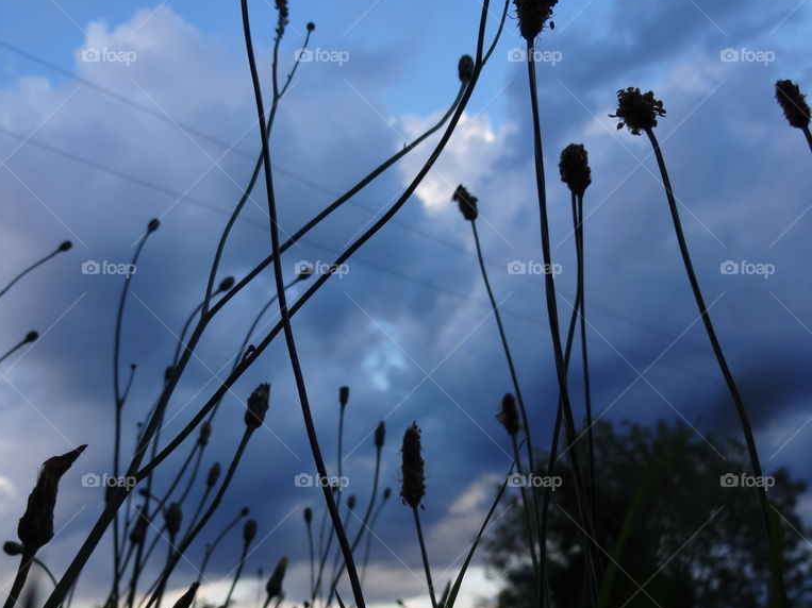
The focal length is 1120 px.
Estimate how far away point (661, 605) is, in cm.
18.3
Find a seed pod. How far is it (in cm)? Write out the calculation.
Pixel: (44, 502)
Endpoints: (25, 552), (79, 445)
Span in the image = sqrt((79 - 25)^2 + (552 - 445)^2) = 120 px
Actual span: about 2.3 cm
Depth = focal length * actual span / span in the image = 1120 * 2.3 / 120 = 21.5 cm
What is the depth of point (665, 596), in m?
0.183
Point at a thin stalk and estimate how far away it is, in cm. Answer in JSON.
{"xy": [434, 604], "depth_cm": 32.2}
